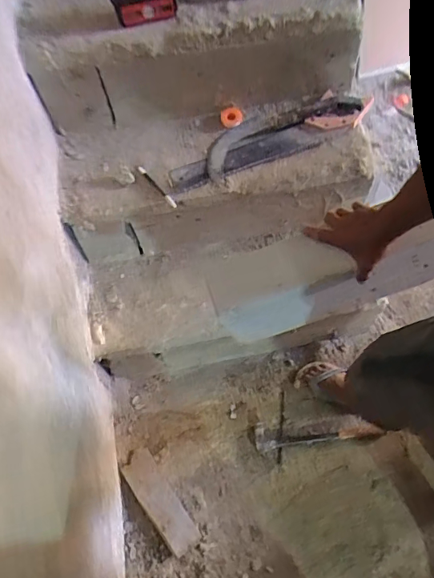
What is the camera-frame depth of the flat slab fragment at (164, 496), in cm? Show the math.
Edge pixels: (130, 455), (189, 549)
Real size across the view ≈ 28.4 cm
Apparent size = √((189 − 130)² + (549 − 455)²) = 111 px
Focal length ≈ 450 px
Depth = focal length × real size ÷ apparent size = 450 × 28.4 ÷ 111 = 115.1 cm
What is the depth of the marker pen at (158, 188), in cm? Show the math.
Edge pixels: (137, 166), (176, 207)
Real size across the view ≈ 13.5 cm
Apparent size = √((176 − 137)² + (207 − 166)²) = 57 px
Depth = focal length × real size ÷ apparent size = 450 × 13.5 ÷ 57 = 106.6 cm
